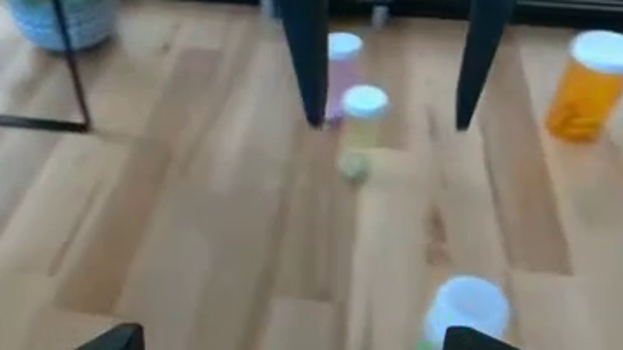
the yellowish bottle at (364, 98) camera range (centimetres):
35.0
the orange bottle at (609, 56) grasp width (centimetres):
4.0
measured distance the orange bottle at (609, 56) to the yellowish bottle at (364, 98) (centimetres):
17.3
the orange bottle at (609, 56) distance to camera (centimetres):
37.2
